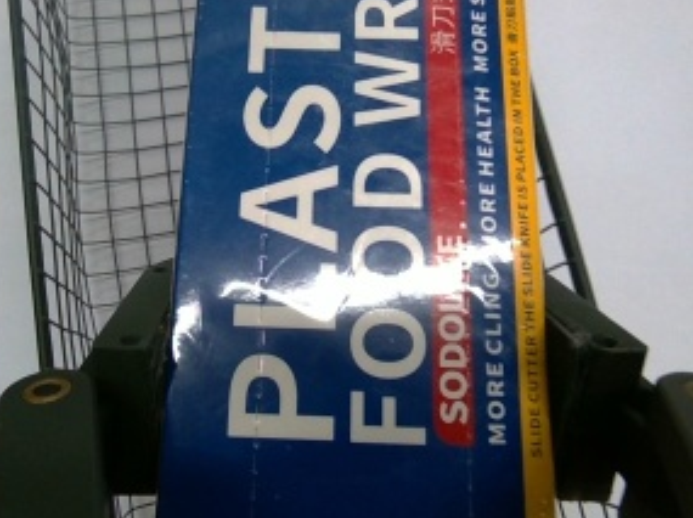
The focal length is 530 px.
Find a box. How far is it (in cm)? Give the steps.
Location: (356, 448)
Endpoints: (176, 286), (541, 286)
Apparent span = 541 - 176 = 365 px
Actual span ≈ 5.3 cm
Distance = focal length × actual span / apparent span = 530 × 5.3 / 365 = 7.7 cm
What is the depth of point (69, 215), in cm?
22.3
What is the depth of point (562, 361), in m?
0.072
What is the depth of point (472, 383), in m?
0.073
